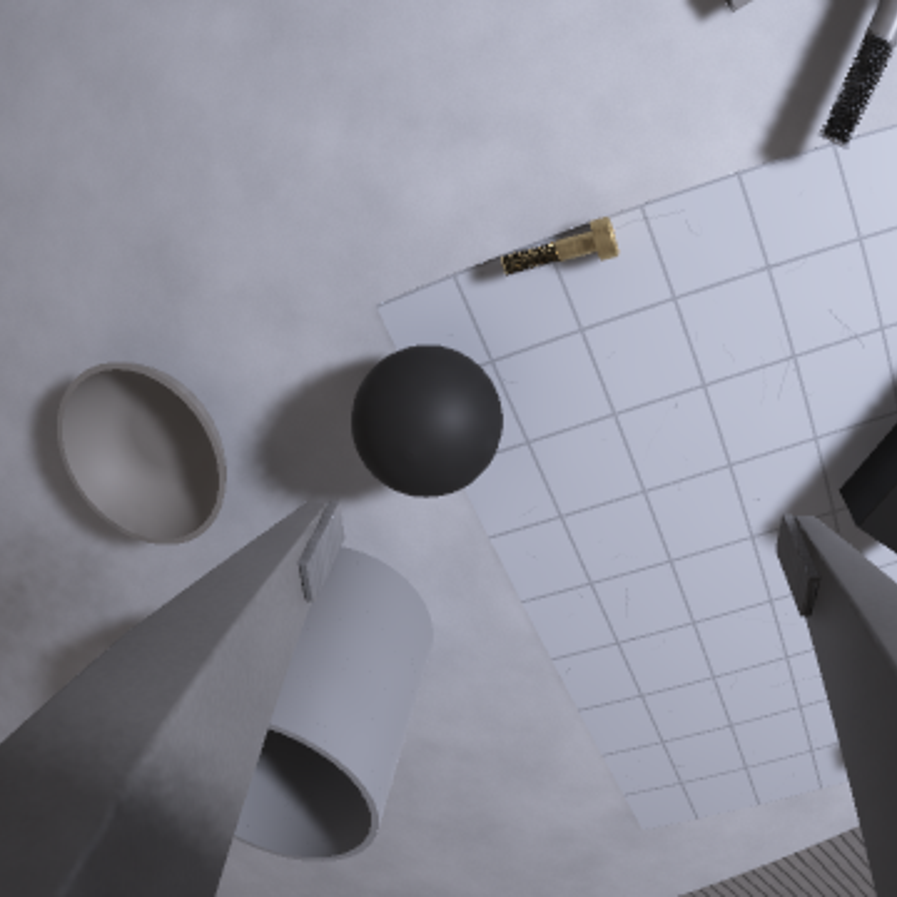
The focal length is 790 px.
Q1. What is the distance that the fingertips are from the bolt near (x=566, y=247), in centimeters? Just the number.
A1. 17.4

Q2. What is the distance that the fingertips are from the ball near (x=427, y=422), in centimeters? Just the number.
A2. 14.8

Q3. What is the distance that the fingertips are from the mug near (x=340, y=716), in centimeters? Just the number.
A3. 19.3

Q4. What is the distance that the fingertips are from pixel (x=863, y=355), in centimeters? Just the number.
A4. 21.7

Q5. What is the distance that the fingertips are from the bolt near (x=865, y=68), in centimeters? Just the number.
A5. 20.5

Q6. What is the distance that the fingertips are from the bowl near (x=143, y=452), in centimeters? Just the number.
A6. 28.9

